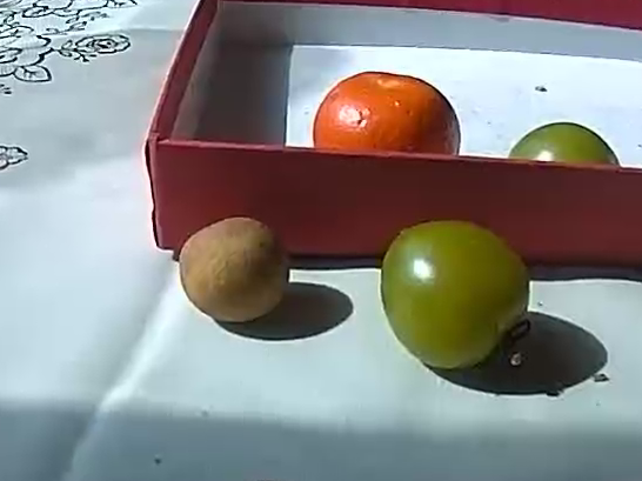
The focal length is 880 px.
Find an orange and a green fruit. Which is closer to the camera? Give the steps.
Orange: pixel (367, 113), depth ≈ 24.9 cm
Green fruit: pixel (452, 288), depth ≈ 19.0 cm
Comparison: 19.0 < 24.9
Closer: green fruit
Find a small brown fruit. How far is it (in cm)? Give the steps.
Position in the image: (231, 262)
Edge pixels: (210, 224), (257, 319)
Apparent size = √((257 − 210)² + (319 − 224)²) = 106 px
Physical size ≈ 2.6 cm
Distance = focal length × physical size / apparent size = 880 × 2.6 / 106 = 21.6 cm
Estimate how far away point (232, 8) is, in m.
0.38
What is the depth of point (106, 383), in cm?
19.5
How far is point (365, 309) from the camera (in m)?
0.22
